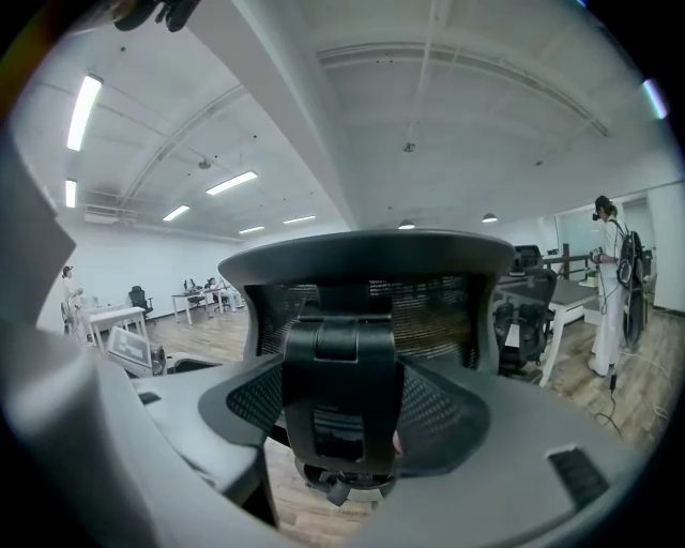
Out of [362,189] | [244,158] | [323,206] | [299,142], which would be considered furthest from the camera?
[323,206]

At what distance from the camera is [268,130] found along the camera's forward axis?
6.437 feet

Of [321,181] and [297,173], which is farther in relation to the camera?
[297,173]

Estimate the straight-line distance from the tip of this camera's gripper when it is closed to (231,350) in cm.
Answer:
262.0

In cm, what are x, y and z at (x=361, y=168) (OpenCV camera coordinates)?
(43.1, -233.7, 323.0)

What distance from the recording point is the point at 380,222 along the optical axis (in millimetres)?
6397

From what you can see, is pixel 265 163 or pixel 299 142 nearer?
pixel 299 142

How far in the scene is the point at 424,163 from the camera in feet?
9.673

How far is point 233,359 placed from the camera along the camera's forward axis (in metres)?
1.707

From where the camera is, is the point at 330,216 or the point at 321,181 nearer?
the point at 321,181

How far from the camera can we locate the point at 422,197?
447.9 centimetres

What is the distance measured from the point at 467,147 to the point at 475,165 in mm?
799

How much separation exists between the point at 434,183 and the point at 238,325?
232.72 inches

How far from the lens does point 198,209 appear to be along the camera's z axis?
3913 millimetres

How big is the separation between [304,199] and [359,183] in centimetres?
195.6

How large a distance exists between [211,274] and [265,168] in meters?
4.386

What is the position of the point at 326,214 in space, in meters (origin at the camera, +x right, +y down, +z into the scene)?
(-0.544, -2.125, 5.655)

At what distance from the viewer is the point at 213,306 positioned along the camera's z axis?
4486 mm

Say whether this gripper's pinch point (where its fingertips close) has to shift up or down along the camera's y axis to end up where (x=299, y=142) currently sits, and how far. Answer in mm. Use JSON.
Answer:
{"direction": "up", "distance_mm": 1104}

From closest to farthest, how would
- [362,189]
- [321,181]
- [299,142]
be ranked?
[299,142] < [321,181] < [362,189]

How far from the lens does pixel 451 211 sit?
210.78 inches

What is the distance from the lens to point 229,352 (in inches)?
72.97

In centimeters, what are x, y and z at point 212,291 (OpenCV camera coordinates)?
(-351.7, 50.9, 368.6)

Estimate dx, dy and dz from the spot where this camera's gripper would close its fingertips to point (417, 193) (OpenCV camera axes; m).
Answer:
(2.258, -2.419, 4.132)

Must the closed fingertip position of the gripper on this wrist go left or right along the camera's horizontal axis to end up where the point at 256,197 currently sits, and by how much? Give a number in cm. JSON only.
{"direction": "left", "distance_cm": 251.7}

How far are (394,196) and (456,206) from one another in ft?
8.869

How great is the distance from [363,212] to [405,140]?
3.336 metres
